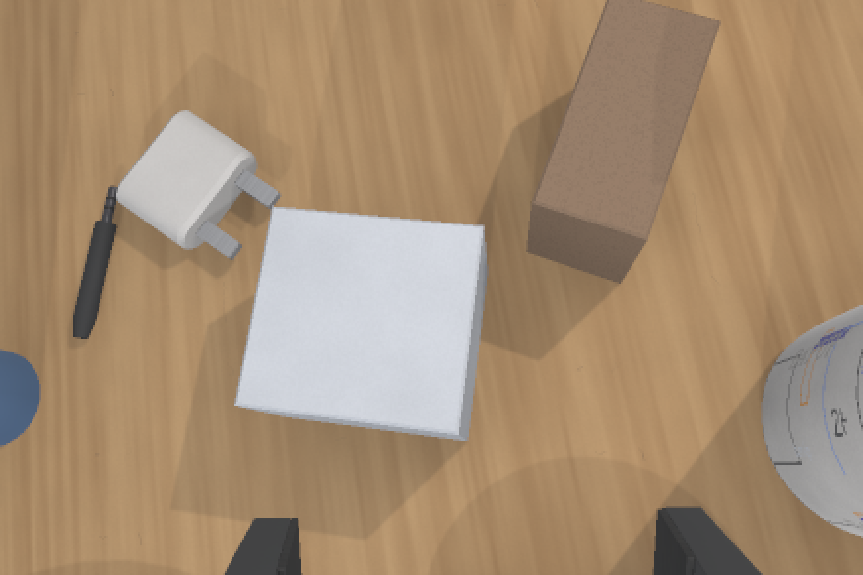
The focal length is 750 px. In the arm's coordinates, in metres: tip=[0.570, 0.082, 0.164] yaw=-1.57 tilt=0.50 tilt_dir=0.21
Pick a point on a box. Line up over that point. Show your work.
Box: pixel (367, 321)
Spot straight below the gripper: (489, 517)
Error right in the image ≈ -0.029 m
Error up in the image ≈ 0.054 m
Image right, in the arm's axes = (cos(yaw), sin(yaw)) = (cos(-1.57), sin(-1.57)) = (0.001, -1.000)
Image up, in the arm's axes = (-sin(yaw), cos(yaw)) = (1.000, 0.001)
Move = error right * image right + error up * image up = -0.029 * (0.001, -1.000) + 0.054 * (1.000, 0.001) = (0.054, 0.029) m
New position = tip + move = (0.570, 0.082) + (0.054, 0.029) = (0.624, 0.111) m
Distance to move = sqrt(0.054^2 + 0.029^2) = 0.061 m
Lined up already (within 0.02 m)? 0.061 >= 0.02, so no
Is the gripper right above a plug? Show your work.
Plug: pixel (192, 184)
Spot straight below the gripper: (489, 517)
Error right in the image ≈ -0.095 m
Error up in the image ≈ 0.111 m
Image right, in the arm's axes = (cos(yaw), sin(yaw)) = (cos(-1.57), sin(-1.57)) = (0.001, -1.000)
Image up, in the arm's axes = (-sin(yaw), cos(yaw)) = (1.000, 0.001)
Move = error right * image right + error up * image up = -0.095 * (0.001, -1.000) + 0.111 * (1.000, 0.001) = (0.111, 0.095) m
New position = tip + move = (0.570, 0.082) + (0.111, 0.095) = (0.681, 0.177) m
Distance to move = sqrt(0.111^2 + 0.095^2) = 0.146 m
Lined up (within 0.02 m)? 0.146 >= 0.02, so no
